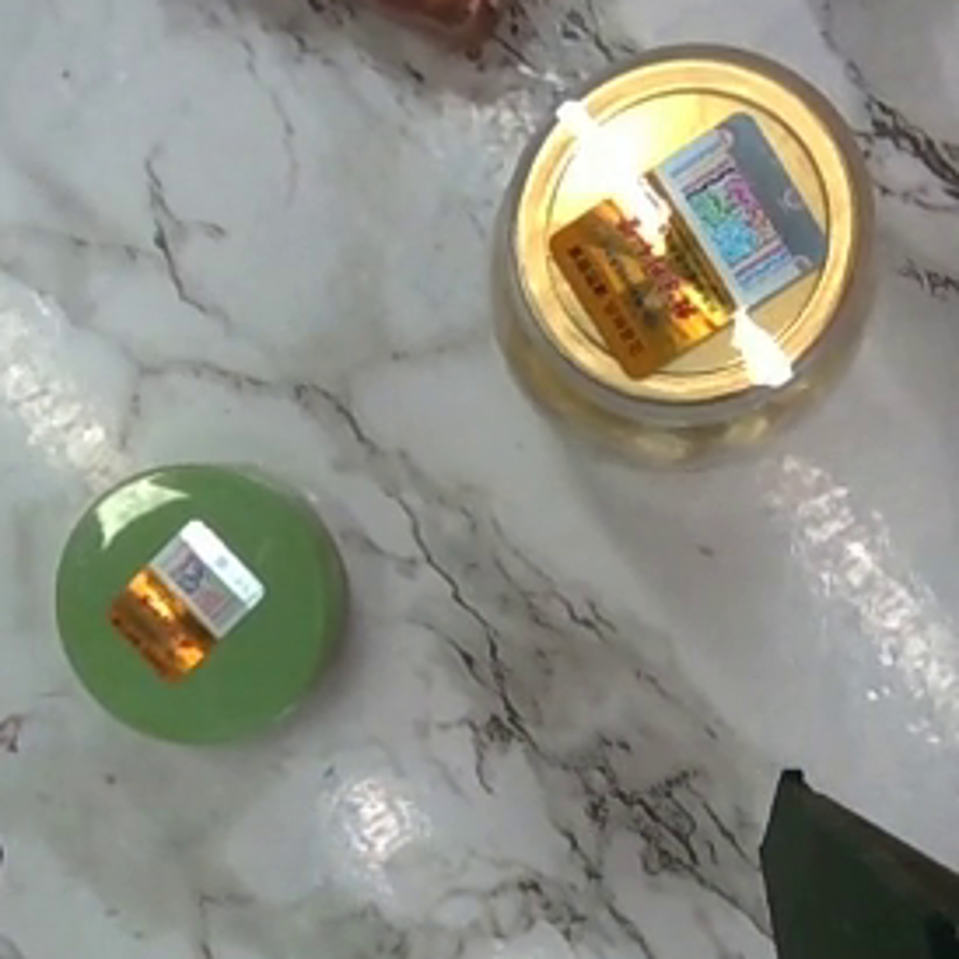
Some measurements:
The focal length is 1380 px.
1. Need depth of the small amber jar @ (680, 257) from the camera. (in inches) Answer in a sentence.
The z-distance from the camera to the small amber jar @ (680, 257) is 5.7 inches.
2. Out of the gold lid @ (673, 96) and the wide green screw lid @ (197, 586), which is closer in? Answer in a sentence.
In the comparison between the gold lid @ (673, 96) and the wide green screw lid @ (197, 586), the closer to the camera is the gold lid.
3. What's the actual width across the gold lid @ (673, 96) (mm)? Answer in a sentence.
Measured across, the gold lid @ (673, 96) comes to 38 millimetres.
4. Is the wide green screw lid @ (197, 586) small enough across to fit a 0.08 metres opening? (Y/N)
Y
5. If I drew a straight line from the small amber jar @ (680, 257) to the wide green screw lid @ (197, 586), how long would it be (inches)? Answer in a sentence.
The Euclidean distance from the small amber jar @ (680, 257) to the wide green screw lid @ (197, 586) measures 4.7 inches.
